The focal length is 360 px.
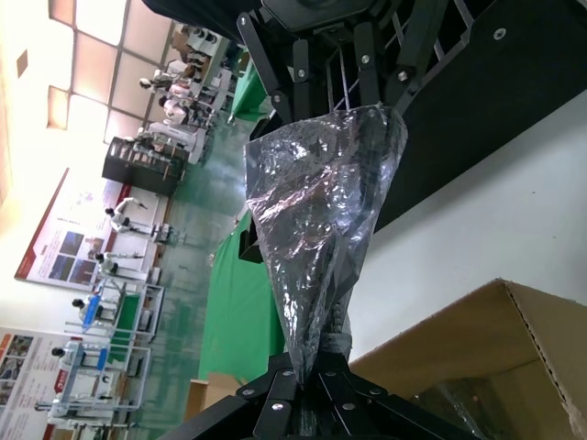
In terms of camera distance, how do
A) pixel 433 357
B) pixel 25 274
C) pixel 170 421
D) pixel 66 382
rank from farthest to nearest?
pixel 25 274
pixel 66 382
pixel 170 421
pixel 433 357

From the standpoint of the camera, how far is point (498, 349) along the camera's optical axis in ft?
1.017

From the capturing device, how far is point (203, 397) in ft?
3.578

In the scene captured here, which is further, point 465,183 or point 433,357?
point 465,183

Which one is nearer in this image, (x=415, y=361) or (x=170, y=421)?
(x=415, y=361)

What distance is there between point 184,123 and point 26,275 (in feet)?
12.643

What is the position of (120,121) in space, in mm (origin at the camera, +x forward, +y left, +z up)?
(7381, 3519, 2004)

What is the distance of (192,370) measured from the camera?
3942mm

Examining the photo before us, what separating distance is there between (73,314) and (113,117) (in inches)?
153.40

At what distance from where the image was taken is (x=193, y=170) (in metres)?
7.247

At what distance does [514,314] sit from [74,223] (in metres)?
7.907

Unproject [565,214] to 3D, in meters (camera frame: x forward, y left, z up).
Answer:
(0.357, -0.275, 0.004)

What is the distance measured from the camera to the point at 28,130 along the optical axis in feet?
21.688

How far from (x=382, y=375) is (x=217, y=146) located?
5971mm

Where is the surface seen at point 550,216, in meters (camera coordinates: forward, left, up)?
(0.368, -0.269, 0.002)

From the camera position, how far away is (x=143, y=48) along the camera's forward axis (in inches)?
249.71

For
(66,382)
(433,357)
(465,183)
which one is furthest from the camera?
(66,382)

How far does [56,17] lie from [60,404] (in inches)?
240.36

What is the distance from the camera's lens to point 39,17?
5.853 metres

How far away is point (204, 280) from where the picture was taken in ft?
14.691

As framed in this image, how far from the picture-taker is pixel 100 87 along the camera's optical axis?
6808 mm

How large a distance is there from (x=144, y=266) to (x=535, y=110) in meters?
7.332

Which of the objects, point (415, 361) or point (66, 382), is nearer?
point (415, 361)
